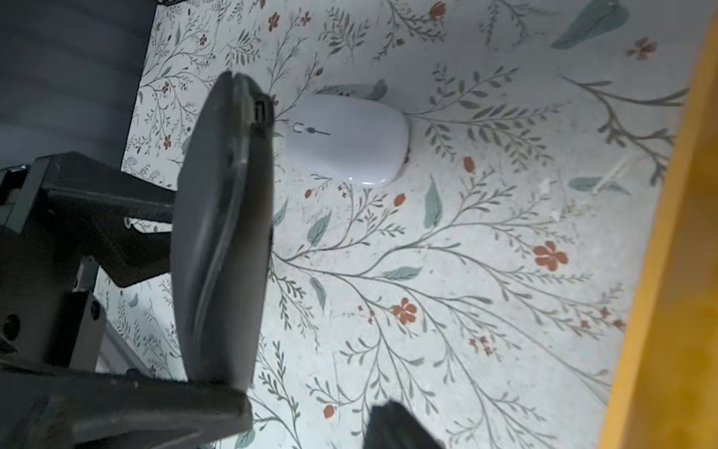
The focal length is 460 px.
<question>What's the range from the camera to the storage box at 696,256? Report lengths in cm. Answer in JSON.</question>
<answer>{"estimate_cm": 20.8}</answer>
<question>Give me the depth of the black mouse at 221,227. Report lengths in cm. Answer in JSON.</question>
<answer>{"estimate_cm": 11.0}</answer>
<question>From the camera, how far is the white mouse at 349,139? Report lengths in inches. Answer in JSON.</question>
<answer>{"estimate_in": 13.0}</answer>
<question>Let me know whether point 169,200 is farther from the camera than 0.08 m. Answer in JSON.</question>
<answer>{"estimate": true}</answer>
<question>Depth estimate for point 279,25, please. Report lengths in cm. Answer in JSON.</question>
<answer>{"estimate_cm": 42.5}</answer>
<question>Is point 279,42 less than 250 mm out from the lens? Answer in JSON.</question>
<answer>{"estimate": false}</answer>
